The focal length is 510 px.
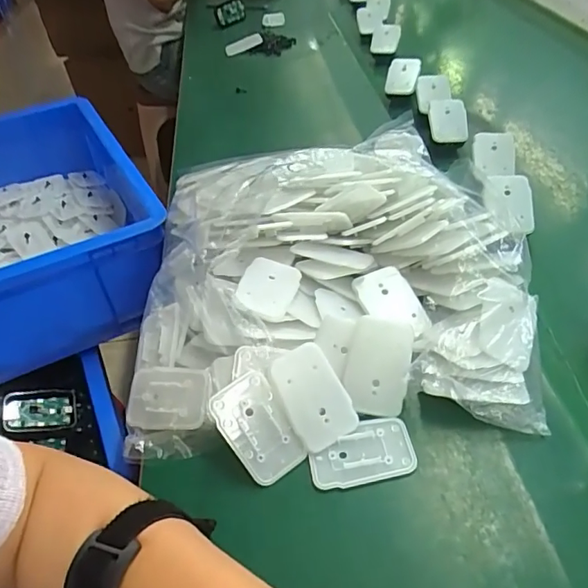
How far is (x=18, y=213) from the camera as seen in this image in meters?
0.66

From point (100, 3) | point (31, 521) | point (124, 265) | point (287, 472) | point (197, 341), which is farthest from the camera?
point (100, 3)

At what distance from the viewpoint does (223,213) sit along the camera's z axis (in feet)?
1.51

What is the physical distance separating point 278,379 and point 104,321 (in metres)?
0.30

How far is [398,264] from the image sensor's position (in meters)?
0.43

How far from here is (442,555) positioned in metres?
0.29

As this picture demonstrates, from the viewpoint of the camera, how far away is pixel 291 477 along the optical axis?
335mm

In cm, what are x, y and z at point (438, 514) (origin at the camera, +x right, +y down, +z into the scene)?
(8.9, 13.5, 31.0)

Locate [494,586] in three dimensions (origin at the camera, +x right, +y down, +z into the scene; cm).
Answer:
(11.1, 16.3, 28.2)

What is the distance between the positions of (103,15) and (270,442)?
117.2 centimetres

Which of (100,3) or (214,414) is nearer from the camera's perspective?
(214,414)

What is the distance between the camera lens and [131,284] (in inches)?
22.02

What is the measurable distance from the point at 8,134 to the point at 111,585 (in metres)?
0.64

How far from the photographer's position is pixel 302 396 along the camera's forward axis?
1.139 ft

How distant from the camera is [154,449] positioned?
35.4cm

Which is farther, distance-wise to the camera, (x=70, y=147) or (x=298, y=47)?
(x=298, y=47)

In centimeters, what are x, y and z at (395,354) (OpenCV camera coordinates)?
(7.1, 4.3, 35.4)

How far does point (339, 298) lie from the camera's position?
413 mm

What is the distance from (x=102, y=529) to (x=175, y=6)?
3.239 ft

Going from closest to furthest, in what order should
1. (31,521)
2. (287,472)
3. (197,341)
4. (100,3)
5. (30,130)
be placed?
1. (31,521)
2. (287,472)
3. (197,341)
4. (30,130)
5. (100,3)

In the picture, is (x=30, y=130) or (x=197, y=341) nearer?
(x=197, y=341)

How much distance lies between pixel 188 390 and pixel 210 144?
1.886ft

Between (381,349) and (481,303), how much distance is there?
0.08 meters
